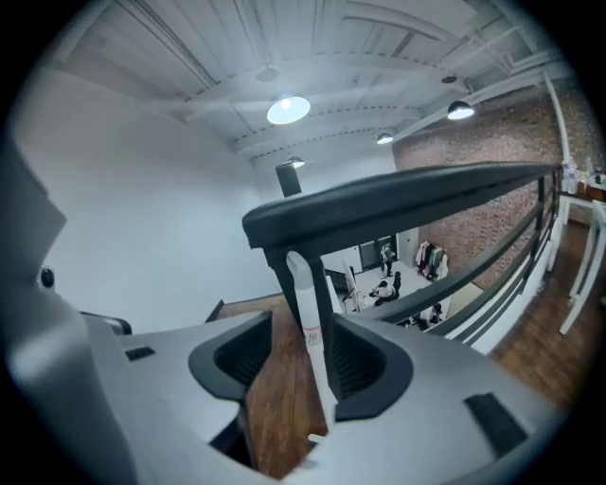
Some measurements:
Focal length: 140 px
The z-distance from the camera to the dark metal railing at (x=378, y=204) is 0.5 feet.
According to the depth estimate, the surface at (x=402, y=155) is 15.6 feet from the camera.
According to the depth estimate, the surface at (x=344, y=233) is 0.5 feet from the camera.
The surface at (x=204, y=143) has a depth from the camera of 6.7 feet.
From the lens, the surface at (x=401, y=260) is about 20.7 feet away.
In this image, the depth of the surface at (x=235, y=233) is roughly 9.0 feet.
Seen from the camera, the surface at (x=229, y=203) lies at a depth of 9.0 feet.
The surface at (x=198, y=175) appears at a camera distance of 6.1 feet.
